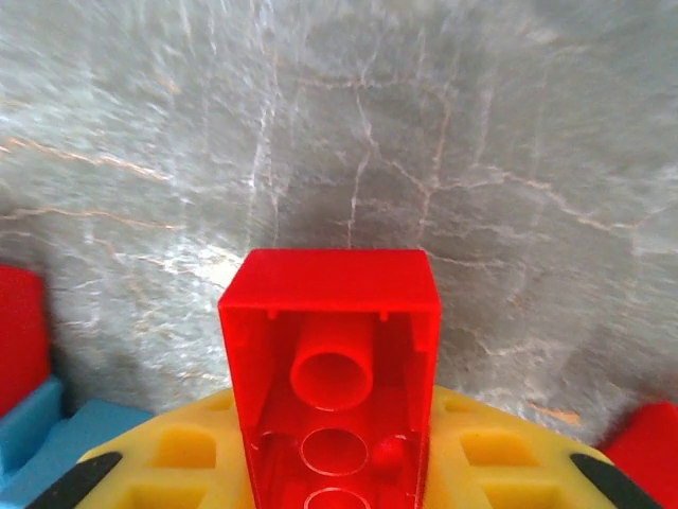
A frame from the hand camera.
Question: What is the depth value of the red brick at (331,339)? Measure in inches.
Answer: 2.6

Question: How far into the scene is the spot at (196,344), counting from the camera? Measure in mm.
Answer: 104

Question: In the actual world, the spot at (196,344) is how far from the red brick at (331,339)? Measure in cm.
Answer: 5.3

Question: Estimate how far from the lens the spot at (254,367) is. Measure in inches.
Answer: 2.7

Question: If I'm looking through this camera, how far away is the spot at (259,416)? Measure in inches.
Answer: 2.7

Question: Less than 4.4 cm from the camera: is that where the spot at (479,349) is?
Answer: No

